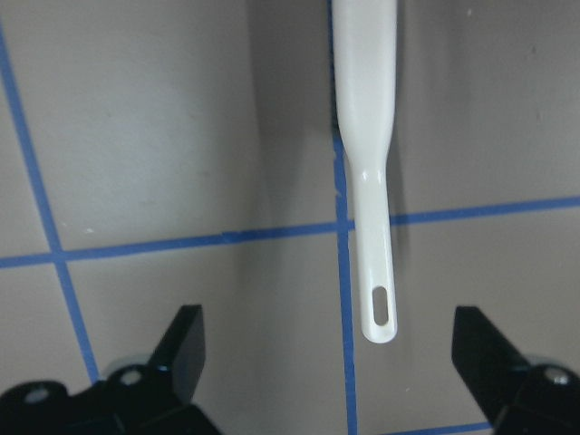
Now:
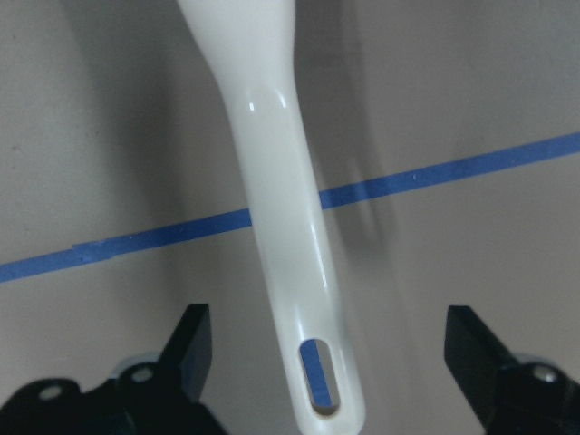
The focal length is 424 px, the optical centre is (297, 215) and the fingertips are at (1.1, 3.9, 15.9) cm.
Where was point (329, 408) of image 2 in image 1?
[381, 321]
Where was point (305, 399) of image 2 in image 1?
[371, 314]
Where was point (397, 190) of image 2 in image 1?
[414, 222]
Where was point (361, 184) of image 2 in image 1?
[394, 217]
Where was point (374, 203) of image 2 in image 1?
[400, 228]
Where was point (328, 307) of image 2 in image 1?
[388, 272]
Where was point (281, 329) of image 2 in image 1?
[364, 278]
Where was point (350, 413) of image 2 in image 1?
[391, 326]
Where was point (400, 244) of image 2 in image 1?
[411, 254]
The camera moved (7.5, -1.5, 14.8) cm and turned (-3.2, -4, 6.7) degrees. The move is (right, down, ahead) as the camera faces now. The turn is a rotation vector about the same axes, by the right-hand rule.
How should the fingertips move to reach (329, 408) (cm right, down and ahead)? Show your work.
Same point in image 1: (381, 321)
Lens distortion: small
Without the rotation = (381, 321) rotated by (3.2, 4, -6.7) degrees = (422, 286)
Parallax in y = 286 − 408 = -122 px
Pixels from centre = 286 − 215 = 71 px
Depth = (focal length × move down − pixels from centre × move ahead) ÷ parallax = (424 × (-1.5) − 71 × 14.8) ÷ (-122) = (-636 − 1050.8) ÷ (-122) = -1686.8 ÷ (-122) = 13.8 cm
Right of the camera = (x − centre x) × depth ÷ focal length = (329 − 297) × 13.8 ÷ 424 = 1.0 cm
Down from the camera = (y − centre y) × depth ÷ focal length = (408 − 215) × 13.8 ÷ 424 = 6.3 cm
From the fingertips = (right, down, depth) − fingertips = (1.0, 6.3, 13.8) − (1.1, 3.9, 15.9) = (-0.1, 2.4, -2.1) cm
Would closing now pinch that exact spot? no
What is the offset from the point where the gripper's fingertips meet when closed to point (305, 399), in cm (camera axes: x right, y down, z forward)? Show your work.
Same point in image 1: (371, 314)
Lens distortion: small
Without the rotation = (371, 314) rotated by (3.2, 4, -6.7) degrees = (411, 280)
Parallax in y = 280 − 399 = -119 px
Pixels from centre = 280 − 215 = 65 px
Depth = (focal length × move down − pixels from centre × move ahead) ÷ parallax = (424 × (-1.5) − 65 × 14.8) ÷ (-119) = (-636 − 962) ÷ (-119) = -1598 ÷ (-119) = 13.4 cm
Right of the camera = (x − centre x) × depth ÷ focal length = (305 − 297) × 13.4 ÷ 424 = 0.3 cm
Down from the camera = (y − centre y) × depth ÷ focal length = (399 − 215) × 13.4 ÷ 424 = 5.8 cm
From the fingertips = (right, down, depth) − fingertips = (0.3, 5.8, 13.4) − (1.1, 3.9, 15.9) = (-0.8, 1.9, -2.5) cm
Would closing now pinch that exact spot? maybe
